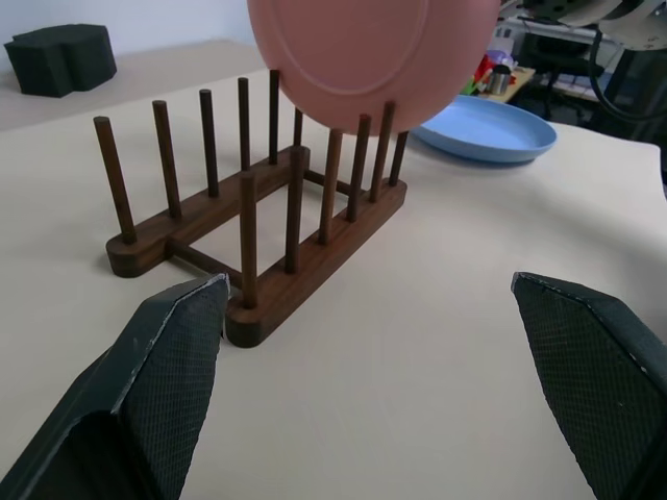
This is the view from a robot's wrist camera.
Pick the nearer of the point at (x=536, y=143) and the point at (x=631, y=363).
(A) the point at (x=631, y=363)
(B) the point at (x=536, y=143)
A
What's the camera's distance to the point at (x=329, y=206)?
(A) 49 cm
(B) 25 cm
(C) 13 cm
B
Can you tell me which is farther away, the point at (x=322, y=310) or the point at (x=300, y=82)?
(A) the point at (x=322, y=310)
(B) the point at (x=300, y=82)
B
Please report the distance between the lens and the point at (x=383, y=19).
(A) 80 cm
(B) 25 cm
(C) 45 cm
B
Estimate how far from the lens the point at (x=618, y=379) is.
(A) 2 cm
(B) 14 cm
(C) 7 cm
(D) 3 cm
C
